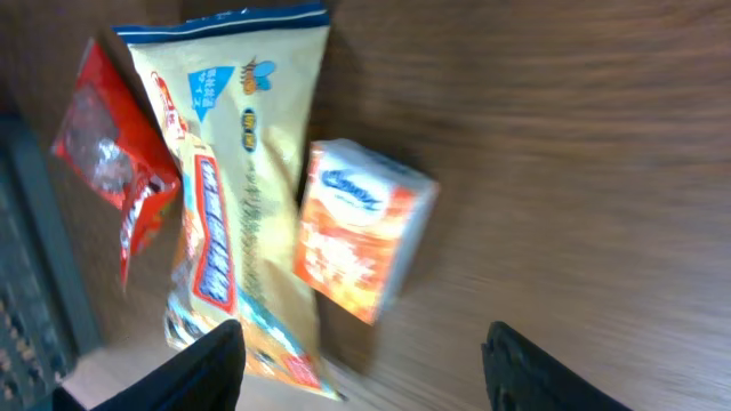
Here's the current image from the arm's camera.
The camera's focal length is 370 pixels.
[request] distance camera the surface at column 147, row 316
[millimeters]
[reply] 394 millimeters.
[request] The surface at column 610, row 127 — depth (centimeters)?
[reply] 12.3 centimeters.
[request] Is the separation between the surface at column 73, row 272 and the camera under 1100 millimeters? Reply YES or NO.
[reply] YES.
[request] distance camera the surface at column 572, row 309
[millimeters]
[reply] 147 millimeters.
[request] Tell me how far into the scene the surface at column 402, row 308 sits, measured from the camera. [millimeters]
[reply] 195 millimeters.
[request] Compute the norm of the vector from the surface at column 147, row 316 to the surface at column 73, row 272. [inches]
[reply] 6.8 inches.
